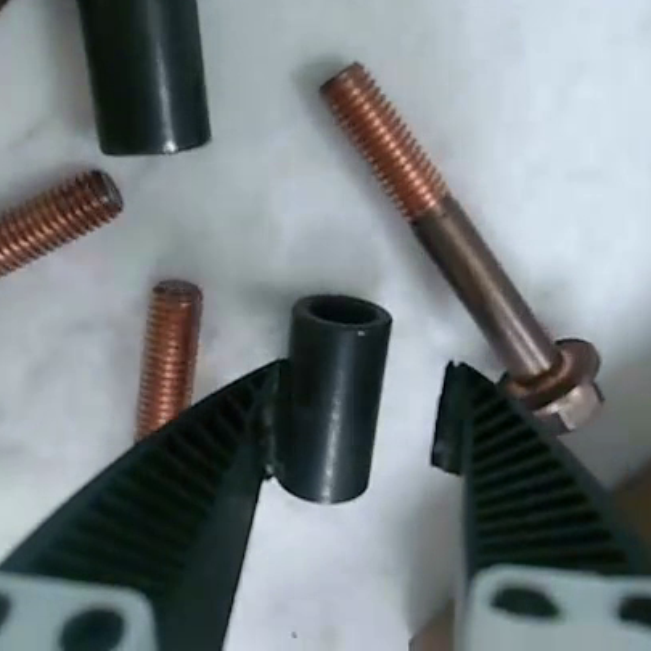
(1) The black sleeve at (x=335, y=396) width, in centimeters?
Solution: ~1.7 centimeters
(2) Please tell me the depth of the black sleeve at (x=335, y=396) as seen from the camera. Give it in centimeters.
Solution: ~12.2 centimeters
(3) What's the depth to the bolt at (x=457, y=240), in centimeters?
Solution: ~12.2 centimeters
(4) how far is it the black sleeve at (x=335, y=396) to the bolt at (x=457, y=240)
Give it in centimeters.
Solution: ~3.3 centimeters
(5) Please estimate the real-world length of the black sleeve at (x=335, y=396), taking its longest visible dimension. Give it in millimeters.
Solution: ~37 millimeters
